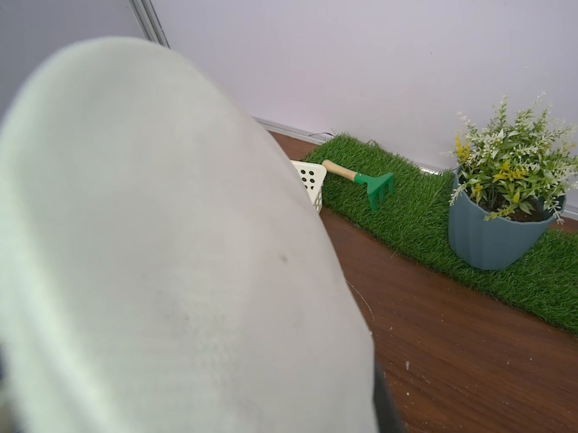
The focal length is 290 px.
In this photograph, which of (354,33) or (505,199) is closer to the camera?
(505,199)

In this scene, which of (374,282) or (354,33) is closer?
(374,282)

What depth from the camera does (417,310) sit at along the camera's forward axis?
38.1 cm

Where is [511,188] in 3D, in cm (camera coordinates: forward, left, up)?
(28.8, -25.8, 3.1)

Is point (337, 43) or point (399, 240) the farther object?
point (337, 43)

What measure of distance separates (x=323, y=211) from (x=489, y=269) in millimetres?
296

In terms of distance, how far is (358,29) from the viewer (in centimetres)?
47.6

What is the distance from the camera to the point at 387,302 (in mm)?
399

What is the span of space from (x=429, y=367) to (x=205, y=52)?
2.497 ft

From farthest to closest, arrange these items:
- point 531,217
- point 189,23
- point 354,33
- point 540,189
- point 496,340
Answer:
point 189,23, point 354,33, point 496,340, point 531,217, point 540,189

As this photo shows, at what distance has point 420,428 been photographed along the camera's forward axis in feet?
0.967

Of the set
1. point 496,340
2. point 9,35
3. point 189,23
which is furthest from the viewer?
point 189,23

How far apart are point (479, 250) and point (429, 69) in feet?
0.945

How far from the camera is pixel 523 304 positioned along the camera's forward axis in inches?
13.39

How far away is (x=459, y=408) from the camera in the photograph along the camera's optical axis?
0.296 meters

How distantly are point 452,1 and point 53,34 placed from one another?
28.24 inches

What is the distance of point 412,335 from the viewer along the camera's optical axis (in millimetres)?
361

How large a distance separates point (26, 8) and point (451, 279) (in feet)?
2.775

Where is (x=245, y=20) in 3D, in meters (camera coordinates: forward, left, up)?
(0.608, 0.082, 0.371)

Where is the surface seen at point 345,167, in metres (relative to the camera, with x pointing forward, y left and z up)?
(0.598, -0.125, 0.098)

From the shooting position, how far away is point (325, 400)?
0.230ft

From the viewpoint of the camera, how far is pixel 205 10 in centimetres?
65.5

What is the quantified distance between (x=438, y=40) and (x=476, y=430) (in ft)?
1.618
